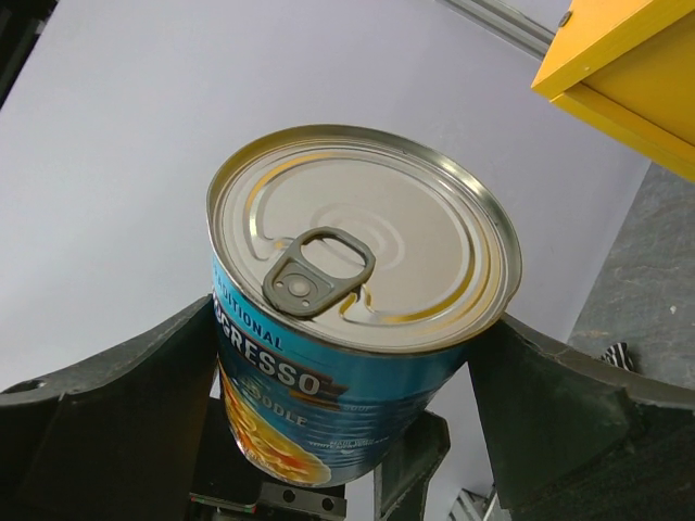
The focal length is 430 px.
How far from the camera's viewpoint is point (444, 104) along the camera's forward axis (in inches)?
27.34

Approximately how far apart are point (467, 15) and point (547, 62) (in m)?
0.584

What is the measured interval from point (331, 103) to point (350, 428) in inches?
25.11

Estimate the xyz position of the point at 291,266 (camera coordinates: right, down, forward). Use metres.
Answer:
(-0.013, 0.001, 0.099)

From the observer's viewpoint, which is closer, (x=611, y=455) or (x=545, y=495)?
(x=611, y=455)

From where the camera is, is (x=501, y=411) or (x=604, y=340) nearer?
(x=501, y=411)

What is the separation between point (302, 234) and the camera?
0.106 metres

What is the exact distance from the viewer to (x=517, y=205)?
0.709 meters

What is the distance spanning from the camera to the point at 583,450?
7.4 centimetres

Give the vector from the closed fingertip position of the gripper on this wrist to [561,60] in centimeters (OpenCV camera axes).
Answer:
(9.6, -10.6, 3.5)

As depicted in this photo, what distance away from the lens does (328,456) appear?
0.129 metres

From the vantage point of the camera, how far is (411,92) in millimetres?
689

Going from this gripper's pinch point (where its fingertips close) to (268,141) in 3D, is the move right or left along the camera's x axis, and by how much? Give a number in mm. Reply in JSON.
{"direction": "left", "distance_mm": 22}

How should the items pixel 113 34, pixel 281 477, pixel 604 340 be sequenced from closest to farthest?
pixel 281 477 → pixel 604 340 → pixel 113 34

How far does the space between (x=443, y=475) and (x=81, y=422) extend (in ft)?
2.476

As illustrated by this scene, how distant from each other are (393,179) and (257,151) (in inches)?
1.61

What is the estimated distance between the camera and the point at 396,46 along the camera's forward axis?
683mm

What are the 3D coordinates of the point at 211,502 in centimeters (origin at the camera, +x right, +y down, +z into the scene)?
(-6.1, 10.8, 18.8)

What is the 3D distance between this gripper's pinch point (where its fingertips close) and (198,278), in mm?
571

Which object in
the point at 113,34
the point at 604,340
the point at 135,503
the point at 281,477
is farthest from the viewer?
the point at 113,34

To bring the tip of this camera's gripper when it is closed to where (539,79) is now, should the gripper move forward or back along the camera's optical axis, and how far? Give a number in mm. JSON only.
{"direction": "forward", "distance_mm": 52}

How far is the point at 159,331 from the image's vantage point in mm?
110

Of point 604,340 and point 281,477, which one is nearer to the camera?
point 281,477

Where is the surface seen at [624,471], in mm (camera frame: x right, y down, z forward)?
(42, 32, 64)

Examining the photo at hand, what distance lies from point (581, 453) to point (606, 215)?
769 millimetres

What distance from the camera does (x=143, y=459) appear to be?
90 mm

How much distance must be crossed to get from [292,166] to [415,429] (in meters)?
0.117
